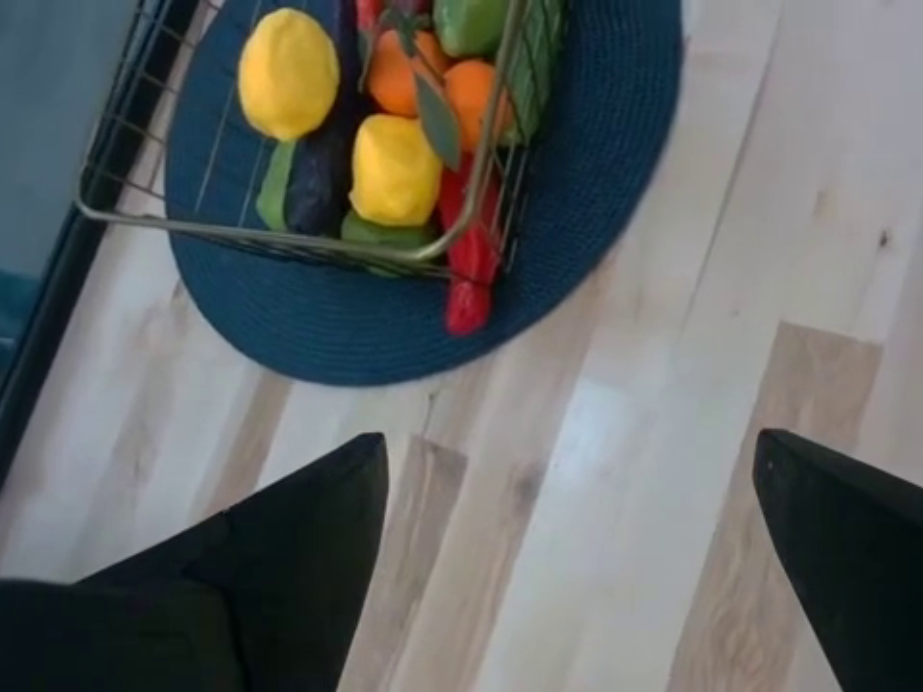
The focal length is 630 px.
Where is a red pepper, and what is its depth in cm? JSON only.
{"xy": [475, 248], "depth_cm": 32.9}
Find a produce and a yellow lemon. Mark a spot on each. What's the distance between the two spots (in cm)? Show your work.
Produce: pixel (472, 37), depth ≈ 32.5 cm
Yellow lemon: pixel (287, 64), depth ≈ 31.8 cm
Offset across the image ≈ 9.6 cm
Depth offset = 32.5 - 31.8 = 0.7 cm
Total distance = sqrt(offset across the image^2 + depth offset^2) = sqrt(9.6^2 + 0.7^2) = 9.6 cm
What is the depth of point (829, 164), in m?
0.311
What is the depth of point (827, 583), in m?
0.086
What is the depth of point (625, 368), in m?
0.326
